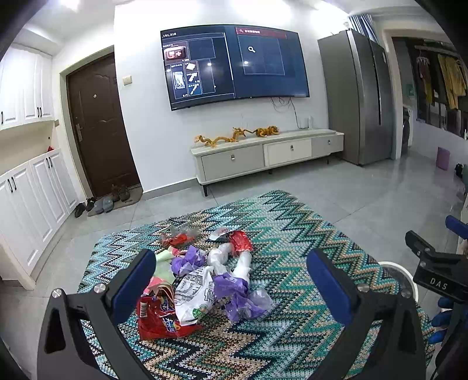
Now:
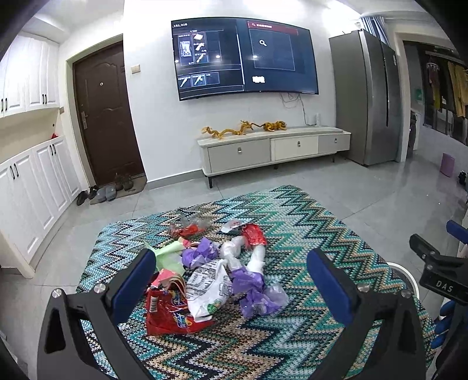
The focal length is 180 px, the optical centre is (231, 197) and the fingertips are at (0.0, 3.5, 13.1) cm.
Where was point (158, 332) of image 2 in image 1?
[150, 336]
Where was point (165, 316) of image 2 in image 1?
[155, 321]
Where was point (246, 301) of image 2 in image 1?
[231, 306]
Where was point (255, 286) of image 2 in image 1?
[237, 291]
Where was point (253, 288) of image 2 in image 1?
[236, 293]
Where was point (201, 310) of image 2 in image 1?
[187, 315]
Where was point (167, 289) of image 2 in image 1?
[155, 295]
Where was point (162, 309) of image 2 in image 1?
[152, 314]
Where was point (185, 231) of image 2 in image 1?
[174, 241]
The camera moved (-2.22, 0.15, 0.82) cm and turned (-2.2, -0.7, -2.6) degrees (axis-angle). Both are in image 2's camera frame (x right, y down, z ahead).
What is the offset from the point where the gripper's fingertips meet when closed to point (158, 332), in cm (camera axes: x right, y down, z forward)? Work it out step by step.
Same point in image 1: (150, 336)
Lens distortion: too large to triangulate
Depth by eye ≈ 16.6 cm
Right of the camera ≈ -9.2 cm
Down from the camera ≈ 17.2 cm
Offset = (right, down, depth) - fingertips = (-9.2, 17.2, 16.6) - (0.0, 3.5, 13.1) = (-9.2, 13.7, 3.5) cm
Is that point where the fingertips would close? no
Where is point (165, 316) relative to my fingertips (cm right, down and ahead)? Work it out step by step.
Same point in image 1: (155, 321)
Lens distortion: too large to triangulate
Depth by eye ≈ 17.5 cm
Right of the camera ≈ -8.1 cm
Down from the camera ≈ 14.7 cm
Offset = (right, down, depth) - fingertips = (-8.1, 14.7, 17.5) - (0.0, 3.5, 13.1) = (-8.1, 11.2, 4.4) cm
Is that point where the fingertips would close? no
